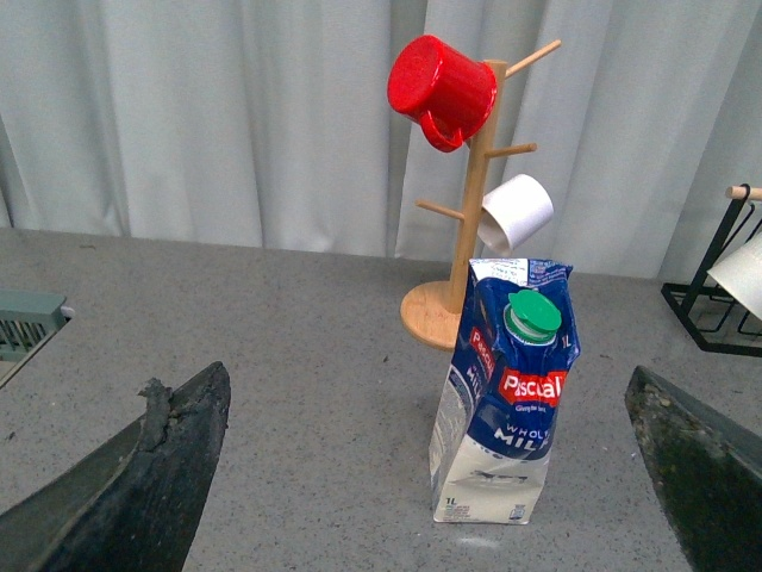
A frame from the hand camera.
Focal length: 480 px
1. How far does the cup at (517, 209) sit to either side of the jaws (mm)?
Estimate: 136 millimetres right.
2. the milk carton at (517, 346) less than 80 millimetres from the end effector fingertips
Answer yes or no.
no
3. Would you say the green cap is left or right of the gripper?
Right, that's it.
4. Move the end effector until it points at the red mug — how far in each direction, sideways and vertical (mm)?
The offset is 43 millimetres right and 17 millimetres up.
